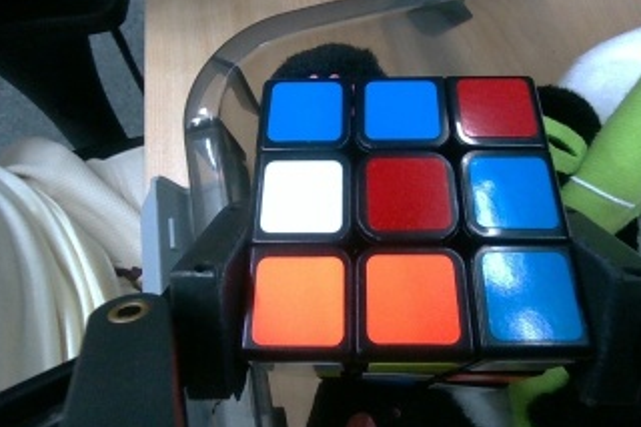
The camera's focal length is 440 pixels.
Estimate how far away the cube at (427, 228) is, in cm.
7.6
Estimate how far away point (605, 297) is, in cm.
6.5
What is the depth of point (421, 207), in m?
0.077
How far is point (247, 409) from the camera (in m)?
0.099
